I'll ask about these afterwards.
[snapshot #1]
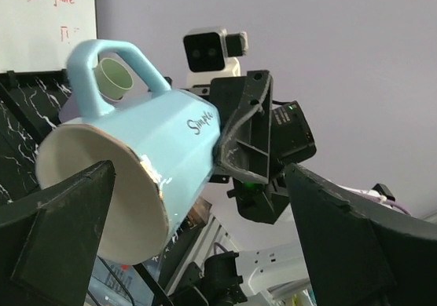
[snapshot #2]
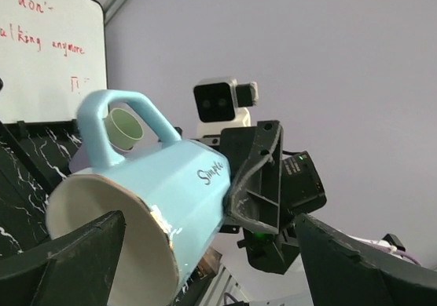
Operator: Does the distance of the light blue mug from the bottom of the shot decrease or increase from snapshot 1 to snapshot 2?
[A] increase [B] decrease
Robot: [B]
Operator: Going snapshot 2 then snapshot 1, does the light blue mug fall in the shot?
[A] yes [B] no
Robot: [B]
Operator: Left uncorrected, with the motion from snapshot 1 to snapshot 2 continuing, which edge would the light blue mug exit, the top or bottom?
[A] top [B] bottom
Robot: [B]
